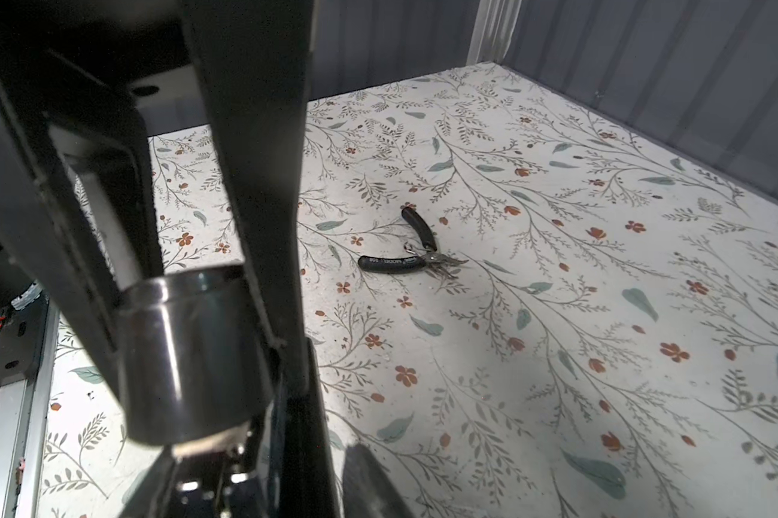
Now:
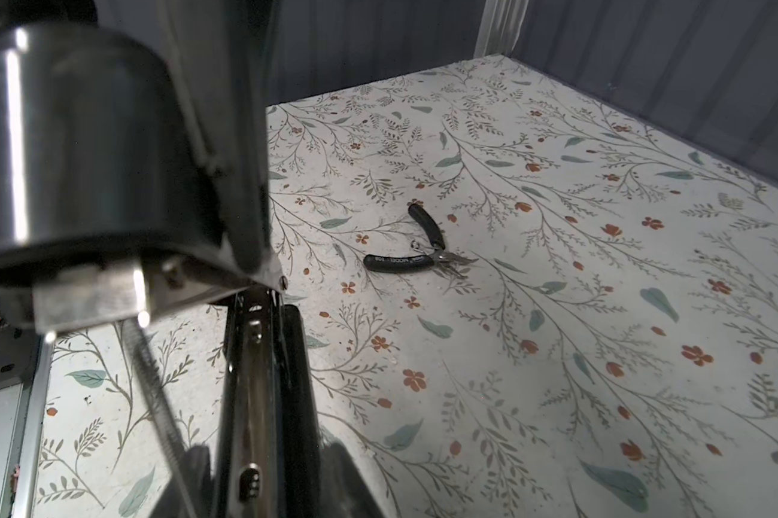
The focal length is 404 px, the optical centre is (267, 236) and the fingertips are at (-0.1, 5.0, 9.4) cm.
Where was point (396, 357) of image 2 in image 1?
[389, 354]
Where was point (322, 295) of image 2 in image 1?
[318, 295]
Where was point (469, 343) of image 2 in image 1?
[459, 340]
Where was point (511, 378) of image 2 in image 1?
[498, 374]
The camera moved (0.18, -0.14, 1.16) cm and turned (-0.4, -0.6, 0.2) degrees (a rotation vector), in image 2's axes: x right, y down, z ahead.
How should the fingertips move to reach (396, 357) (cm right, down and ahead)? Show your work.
Match in image 1: (389, 354)
Lens distortion: small
Corrected for the turn = (389, 354) rotated by (0.4, 0.6, -0.2) degrees = (394, 351)
Parallax in y = 351 - 357 = -6 px, too small to triangulate
Depth ≈ 30.9 cm
Right of the camera ≈ 9.9 cm
Down from the camera ≈ 8.8 cm
Offset = (right, down, depth) - fingertips = (9.9, 8.8, 30.9) - (-0.1, 5.0, 9.4) = (10.0, 3.8, 21.5) cm
Between the fingers? no
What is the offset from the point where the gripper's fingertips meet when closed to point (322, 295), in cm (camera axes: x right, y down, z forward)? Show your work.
Match in image 1: (318, 295)
Lens distortion: small
Corrected for the turn = (318, 295) rotated by (0.4, 0.6, -0.2) degrees = (322, 292)
Parallax in y = 292 - 295 = -3 px, too small to triangulate
Depth ≈ 35.8 cm
Right of the camera ≈ 4.9 cm
Down from the camera ≈ 5.0 cm
Offset = (right, down, depth) - fingertips = (4.9, 5.0, 35.8) - (-0.1, 5.0, 9.4) = (5.0, 0.0, 26.4) cm
Between the fingers? no
